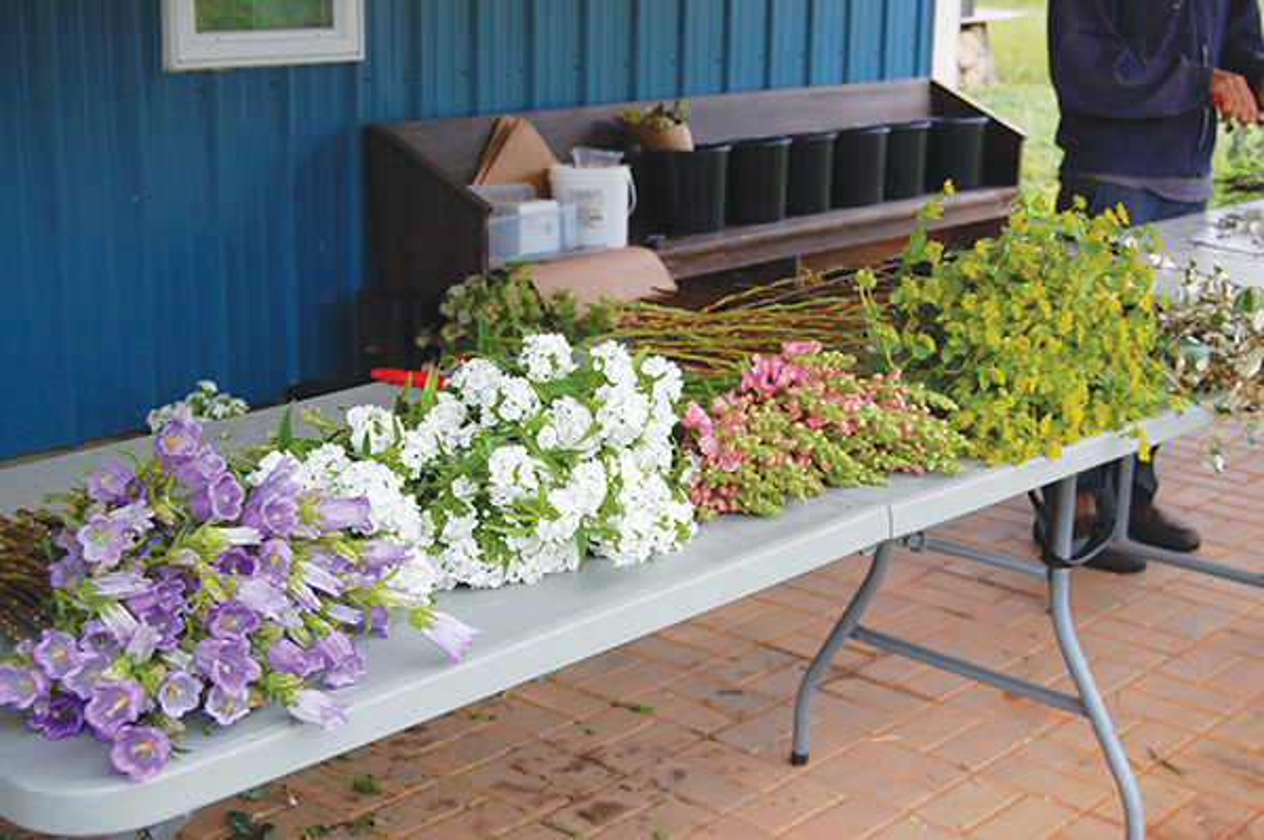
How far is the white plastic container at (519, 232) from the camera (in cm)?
467.2
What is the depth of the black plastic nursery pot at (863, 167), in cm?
608.2
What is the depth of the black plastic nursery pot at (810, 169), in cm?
587.9
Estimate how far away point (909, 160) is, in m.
6.328
